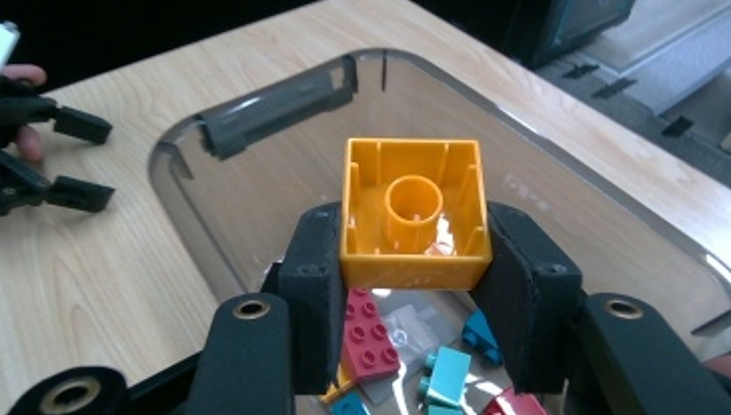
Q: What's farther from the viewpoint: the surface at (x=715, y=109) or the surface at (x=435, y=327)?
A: The surface at (x=715, y=109)
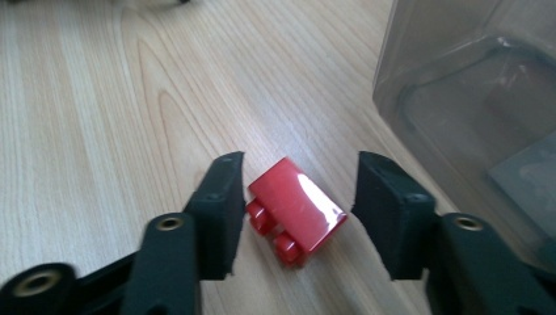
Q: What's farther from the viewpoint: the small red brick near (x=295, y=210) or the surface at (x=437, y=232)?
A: The small red brick near (x=295, y=210)
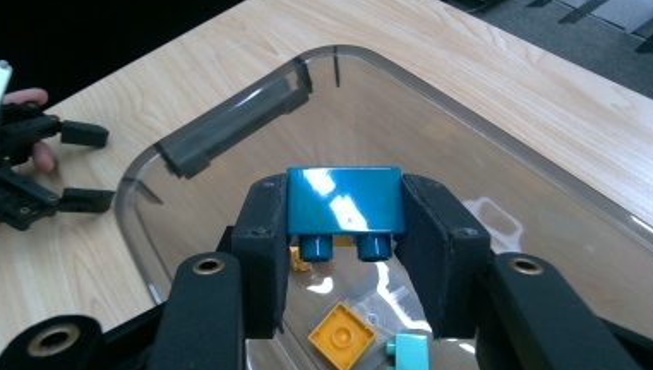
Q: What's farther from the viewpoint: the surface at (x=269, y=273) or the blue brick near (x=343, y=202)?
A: The blue brick near (x=343, y=202)
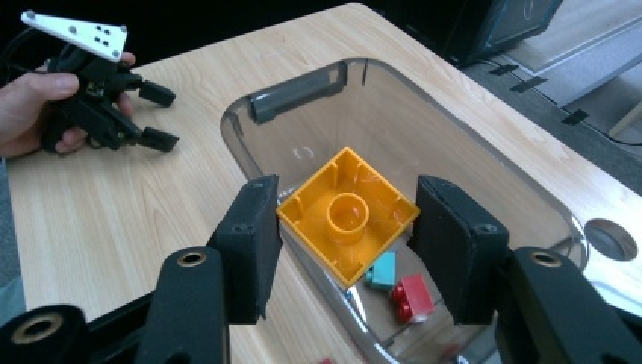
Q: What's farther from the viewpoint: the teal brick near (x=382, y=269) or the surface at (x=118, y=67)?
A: The surface at (x=118, y=67)
